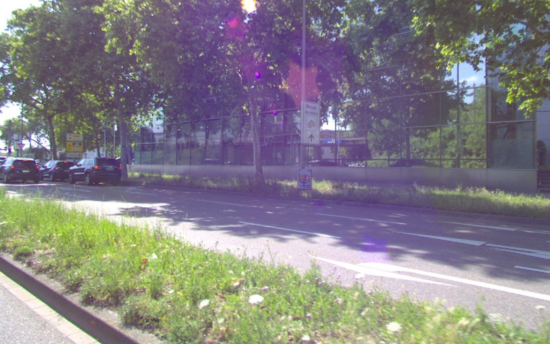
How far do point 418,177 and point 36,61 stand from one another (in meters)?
26.8

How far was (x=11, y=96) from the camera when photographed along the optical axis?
3919 cm

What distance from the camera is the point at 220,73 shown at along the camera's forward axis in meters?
21.4

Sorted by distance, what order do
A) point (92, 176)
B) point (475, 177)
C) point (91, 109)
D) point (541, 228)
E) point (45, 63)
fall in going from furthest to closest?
point (91, 109) > point (45, 63) > point (92, 176) > point (475, 177) > point (541, 228)

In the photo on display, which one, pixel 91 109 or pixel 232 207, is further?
pixel 91 109

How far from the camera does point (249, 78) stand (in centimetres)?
2068

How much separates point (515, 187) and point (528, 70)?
8.32 meters

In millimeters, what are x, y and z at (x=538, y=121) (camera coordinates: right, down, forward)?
(13329, -2500, 19443)

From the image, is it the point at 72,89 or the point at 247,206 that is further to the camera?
the point at 72,89

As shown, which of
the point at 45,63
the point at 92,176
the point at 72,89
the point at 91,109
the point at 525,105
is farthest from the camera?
the point at 91,109

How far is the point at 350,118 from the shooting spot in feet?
118

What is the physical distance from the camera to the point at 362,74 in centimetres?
1995

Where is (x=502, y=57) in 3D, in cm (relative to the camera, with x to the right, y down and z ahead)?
(857, -418, 1442)

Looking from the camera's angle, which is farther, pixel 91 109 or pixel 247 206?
pixel 91 109

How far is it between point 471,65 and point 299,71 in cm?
800

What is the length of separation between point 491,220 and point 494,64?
18.6ft

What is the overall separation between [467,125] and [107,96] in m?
26.7

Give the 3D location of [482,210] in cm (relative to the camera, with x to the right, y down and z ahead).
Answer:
(625, 113, 1179)

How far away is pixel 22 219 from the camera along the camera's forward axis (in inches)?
304

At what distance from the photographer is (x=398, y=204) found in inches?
529

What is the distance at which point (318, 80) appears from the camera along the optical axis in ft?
76.4

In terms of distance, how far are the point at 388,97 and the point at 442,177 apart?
10.3m

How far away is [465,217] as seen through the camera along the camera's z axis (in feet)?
38.4
